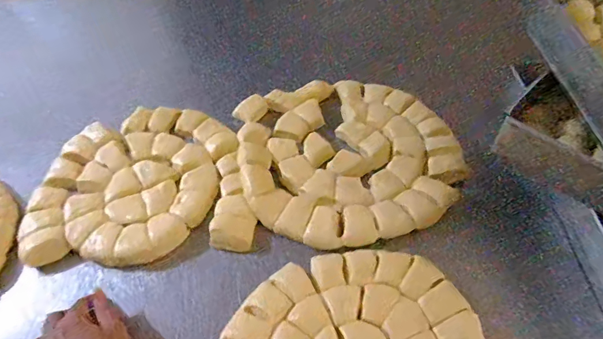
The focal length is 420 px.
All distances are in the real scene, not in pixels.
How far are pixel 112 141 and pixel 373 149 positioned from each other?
0.376 metres

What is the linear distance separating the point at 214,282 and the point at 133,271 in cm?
10.0

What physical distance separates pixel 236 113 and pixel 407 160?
0.267m

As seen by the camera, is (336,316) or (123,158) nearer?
(336,316)

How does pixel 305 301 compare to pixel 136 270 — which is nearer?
pixel 305 301

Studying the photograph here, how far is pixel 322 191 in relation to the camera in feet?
1.795

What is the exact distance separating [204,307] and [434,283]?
0.842 feet

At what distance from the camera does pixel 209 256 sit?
1.697 feet

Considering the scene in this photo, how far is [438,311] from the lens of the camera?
1.445 feet

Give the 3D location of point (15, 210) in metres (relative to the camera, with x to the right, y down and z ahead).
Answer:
(-0.376, 0.053, 0.552)

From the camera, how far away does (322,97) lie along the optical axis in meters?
0.662

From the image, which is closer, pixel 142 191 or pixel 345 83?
pixel 142 191

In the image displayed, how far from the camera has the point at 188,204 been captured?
536 millimetres

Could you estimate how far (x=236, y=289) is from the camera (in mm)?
486

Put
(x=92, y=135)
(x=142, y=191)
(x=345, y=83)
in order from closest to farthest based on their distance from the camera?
(x=142, y=191) → (x=92, y=135) → (x=345, y=83)

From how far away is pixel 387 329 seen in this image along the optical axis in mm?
428

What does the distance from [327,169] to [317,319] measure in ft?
0.671

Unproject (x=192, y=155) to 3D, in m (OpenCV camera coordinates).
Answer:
(-0.156, -0.020, 0.600)

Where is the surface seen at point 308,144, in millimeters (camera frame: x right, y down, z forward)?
(9, -35, 597)

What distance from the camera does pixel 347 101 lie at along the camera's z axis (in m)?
0.661

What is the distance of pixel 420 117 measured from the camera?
62.1 centimetres

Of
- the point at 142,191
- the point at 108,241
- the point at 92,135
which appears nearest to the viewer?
the point at 108,241

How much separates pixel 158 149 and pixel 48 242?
181 mm
